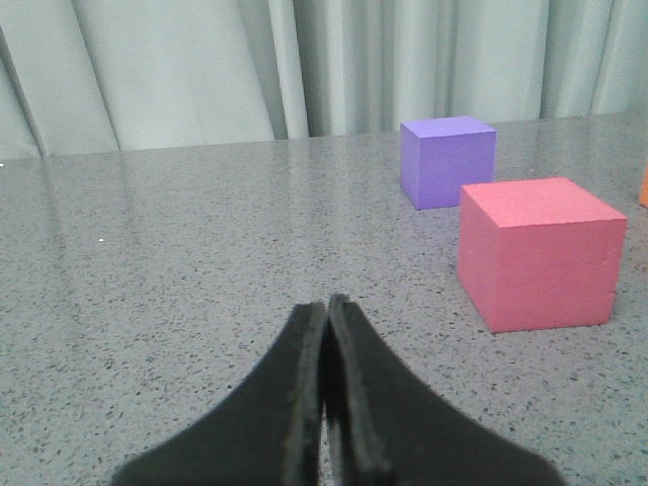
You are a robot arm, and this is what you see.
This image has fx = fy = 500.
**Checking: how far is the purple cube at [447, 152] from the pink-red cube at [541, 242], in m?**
0.17 m

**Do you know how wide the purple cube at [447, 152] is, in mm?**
77 mm

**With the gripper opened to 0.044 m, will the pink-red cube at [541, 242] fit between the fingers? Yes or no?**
no

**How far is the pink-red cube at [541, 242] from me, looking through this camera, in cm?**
23 cm

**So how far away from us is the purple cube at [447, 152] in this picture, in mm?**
384 mm

